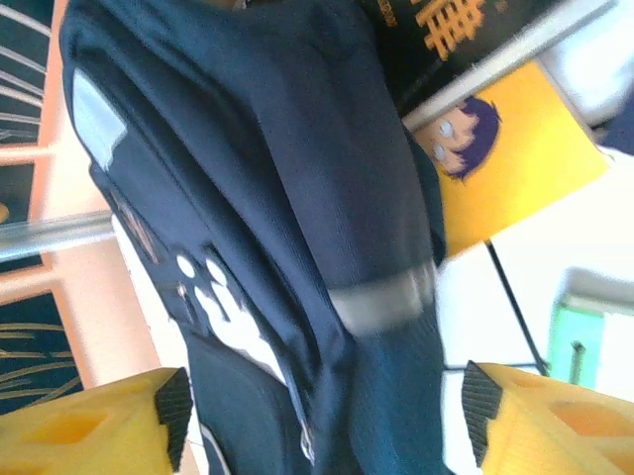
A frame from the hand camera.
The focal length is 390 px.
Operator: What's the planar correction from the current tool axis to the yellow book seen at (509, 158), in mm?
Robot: right: 84 millimeters / up: 28 millimeters
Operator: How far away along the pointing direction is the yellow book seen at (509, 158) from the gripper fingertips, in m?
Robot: 0.104 meters
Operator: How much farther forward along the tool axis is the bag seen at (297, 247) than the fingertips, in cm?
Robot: 5.8 centimeters
